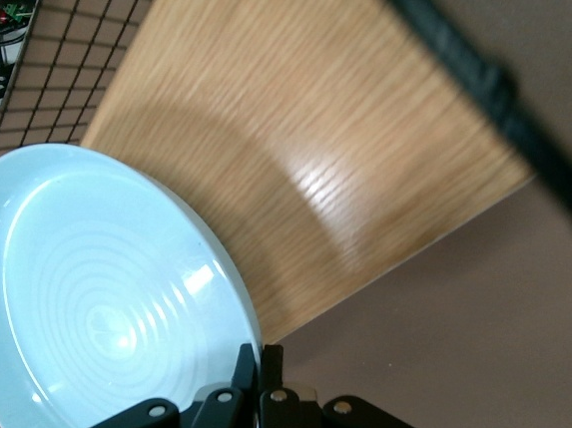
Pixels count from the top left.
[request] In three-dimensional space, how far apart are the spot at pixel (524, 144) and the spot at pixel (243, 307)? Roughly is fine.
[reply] 23 centimetres.
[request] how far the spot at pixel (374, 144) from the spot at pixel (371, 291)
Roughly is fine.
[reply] 23 centimetres.
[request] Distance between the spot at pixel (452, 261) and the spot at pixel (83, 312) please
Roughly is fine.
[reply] 26 centimetres.
